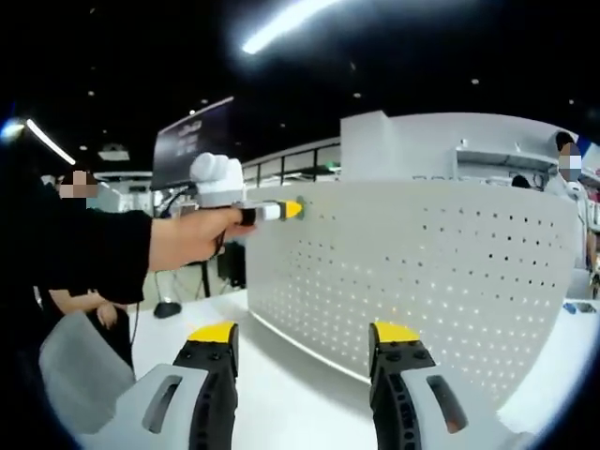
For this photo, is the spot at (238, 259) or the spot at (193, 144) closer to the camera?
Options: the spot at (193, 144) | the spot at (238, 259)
the spot at (193, 144)
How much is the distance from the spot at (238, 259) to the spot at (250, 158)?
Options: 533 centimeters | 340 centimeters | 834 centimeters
340 centimeters
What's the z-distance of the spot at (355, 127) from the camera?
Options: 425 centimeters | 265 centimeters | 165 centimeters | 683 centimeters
265 centimeters
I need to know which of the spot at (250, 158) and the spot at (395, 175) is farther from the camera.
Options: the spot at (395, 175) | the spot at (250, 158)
the spot at (250, 158)
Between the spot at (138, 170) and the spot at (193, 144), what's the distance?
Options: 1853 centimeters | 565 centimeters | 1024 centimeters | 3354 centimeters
565 centimeters
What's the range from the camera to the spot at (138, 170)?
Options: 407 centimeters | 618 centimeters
407 centimeters
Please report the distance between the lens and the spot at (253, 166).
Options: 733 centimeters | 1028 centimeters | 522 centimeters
522 centimeters
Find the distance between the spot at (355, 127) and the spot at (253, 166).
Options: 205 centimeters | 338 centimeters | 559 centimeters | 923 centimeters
338 centimeters
